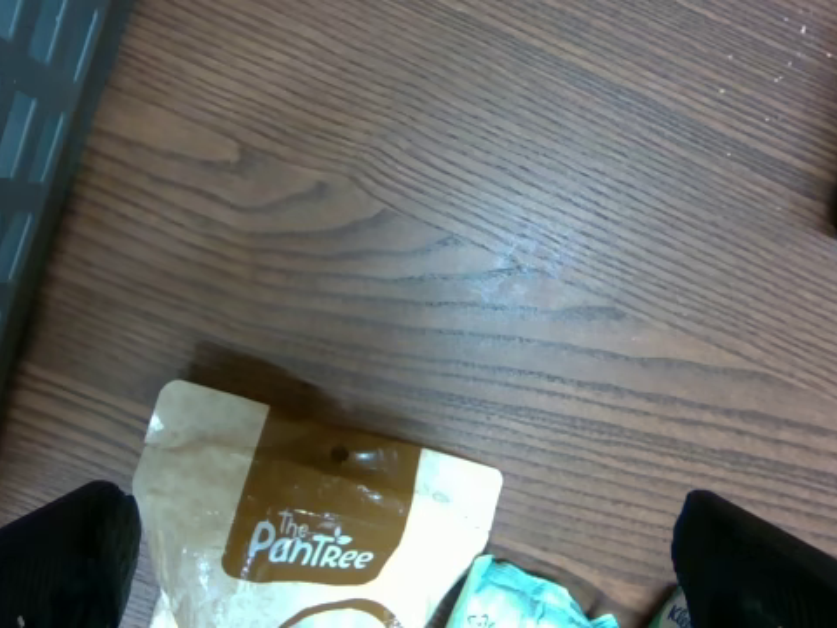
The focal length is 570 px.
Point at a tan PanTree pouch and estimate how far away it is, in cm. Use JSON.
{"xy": [318, 522], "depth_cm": 22.6}
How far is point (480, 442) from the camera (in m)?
0.26
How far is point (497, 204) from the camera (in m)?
0.25
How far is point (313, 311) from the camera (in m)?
0.25
